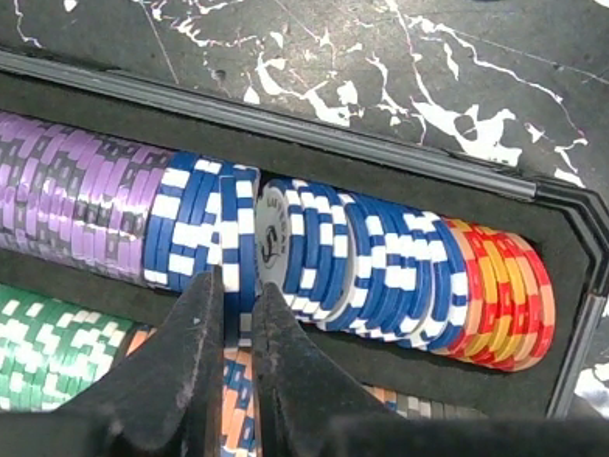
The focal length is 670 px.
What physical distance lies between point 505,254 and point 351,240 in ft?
0.131

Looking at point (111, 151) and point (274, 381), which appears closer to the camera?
point (274, 381)

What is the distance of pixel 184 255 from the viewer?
0.572ft

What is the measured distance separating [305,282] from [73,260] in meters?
0.065

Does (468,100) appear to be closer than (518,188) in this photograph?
No

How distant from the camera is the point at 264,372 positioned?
0.297 ft

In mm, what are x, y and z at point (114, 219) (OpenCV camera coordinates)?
(-50, -2, 173)

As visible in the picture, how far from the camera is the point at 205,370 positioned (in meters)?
0.091

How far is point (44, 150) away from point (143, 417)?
0.411 feet

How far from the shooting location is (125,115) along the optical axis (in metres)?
0.187

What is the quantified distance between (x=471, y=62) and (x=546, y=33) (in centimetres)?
2.5

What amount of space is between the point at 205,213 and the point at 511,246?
0.081 m

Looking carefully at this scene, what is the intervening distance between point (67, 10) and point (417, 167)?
13.8 centimetres

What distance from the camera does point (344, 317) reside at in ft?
0.594

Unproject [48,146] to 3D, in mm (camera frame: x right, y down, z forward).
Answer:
(-70, -22, 178)

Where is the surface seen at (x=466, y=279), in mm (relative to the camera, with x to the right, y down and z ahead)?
(41, 13, 176)

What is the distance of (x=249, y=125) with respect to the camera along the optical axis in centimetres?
18.2

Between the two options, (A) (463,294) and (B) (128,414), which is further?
(A) (463,294)

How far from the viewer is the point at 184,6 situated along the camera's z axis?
229 millimetres

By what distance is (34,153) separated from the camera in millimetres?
176

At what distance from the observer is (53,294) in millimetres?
195

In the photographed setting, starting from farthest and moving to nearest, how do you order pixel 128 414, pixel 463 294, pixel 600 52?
1. pixel 600 52
2. pixel 463 294
3. pixel 128 414

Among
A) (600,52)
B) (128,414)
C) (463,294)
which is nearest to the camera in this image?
(128,414)
